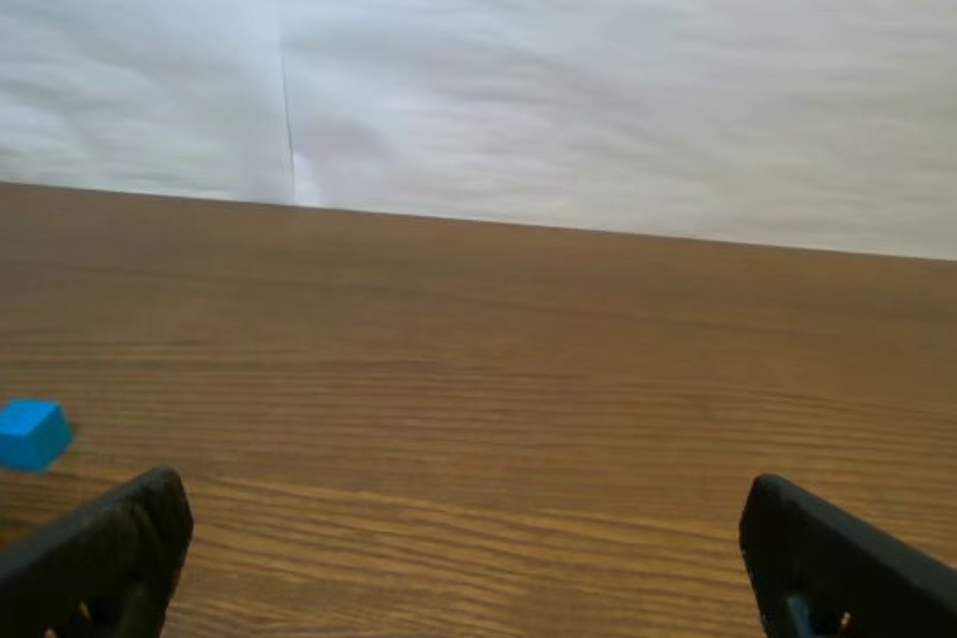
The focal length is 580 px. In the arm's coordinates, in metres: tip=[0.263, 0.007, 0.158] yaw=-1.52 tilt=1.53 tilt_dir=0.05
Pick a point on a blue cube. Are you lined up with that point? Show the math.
Blue cube: pixel (27, 431)
Going straight down, the gripper lands: below the image
Offset right in the image ≈ -0.227 m
Offset up in the image ≈ 0.161 m
Image right, in the arm's axes = (cos(yaw), sin(yaw)) = (cos(-1.52), sin(-1.52)) = (0.051, -0.999)
Image up, in the arm's axes = (-sin(yaw), cos(yaw)) = (0.999, 0.051)
Move = offset right × image right + offset up × image up = -0.227 × (0.051, -0.999) + 0.161 × (0.999, 0.051) = (0.149, 0.235) m
Goal = tip + move = (0.263, 0.007) + (0.149, 0.235) = (0.412, 0.242) m
Length of the move = √(0.149² + 0.235²) = 0.278 m
Lined up (within 0.02 m)? 0.278 ≥ 0.02, so no
